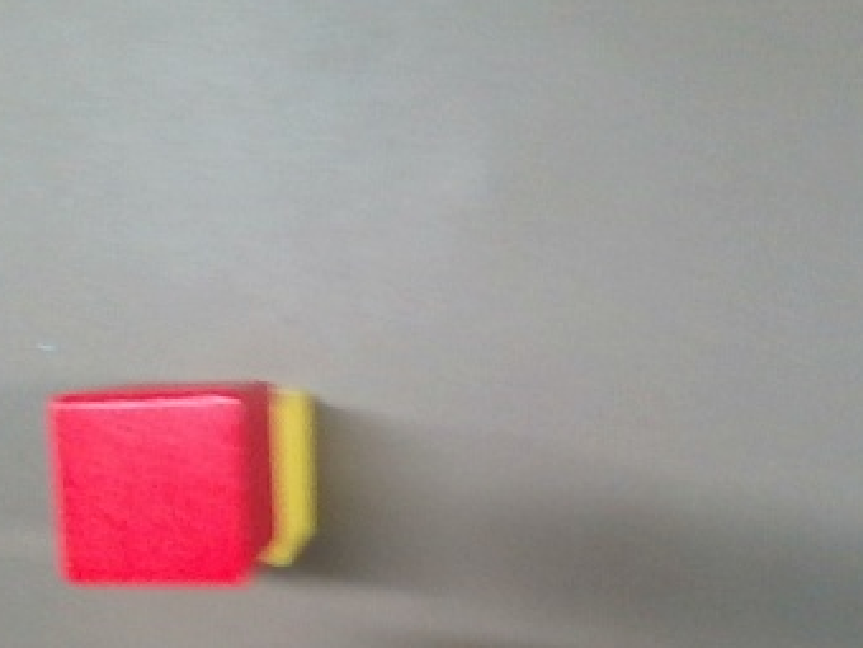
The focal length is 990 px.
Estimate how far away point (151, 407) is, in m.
0.238
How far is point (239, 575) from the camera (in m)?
0.242
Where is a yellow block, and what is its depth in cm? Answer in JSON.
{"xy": [305, 489], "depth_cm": 32.0}
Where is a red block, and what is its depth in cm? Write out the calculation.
Pixel: (163, 491)
Edge pixels: (56, 493), (269, 481)
Size in the image = √((269 - 56)² + (493 - 481)²) = 213 px
Actual size ≈ 5.3 cm
Distance = focal length · actual size / size in the image = 990 · 5.3 / 213 = 24.6 cm
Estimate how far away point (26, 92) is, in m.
0.329
